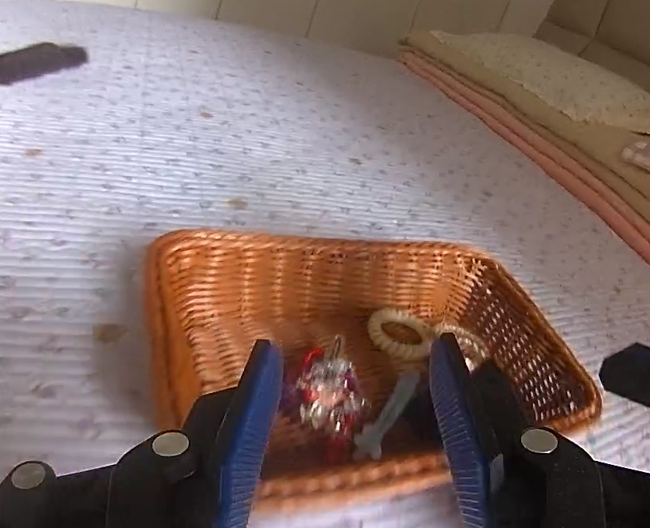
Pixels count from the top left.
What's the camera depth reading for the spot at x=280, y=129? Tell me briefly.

The spot at x=280, y=129 appears at a camera distance of 67.2 centimeters.

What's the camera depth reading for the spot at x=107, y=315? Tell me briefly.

The spot at x=107, y=315 appears at a camera distance of 30.9 centimeters.

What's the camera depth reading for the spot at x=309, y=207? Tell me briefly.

The spot at x=309, y=207 appears at a camera distance of 51.4 centimeters.

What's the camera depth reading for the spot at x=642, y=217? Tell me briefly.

The spot at x=642, y=217 appears at a camera distance of 75.3 centimeters.

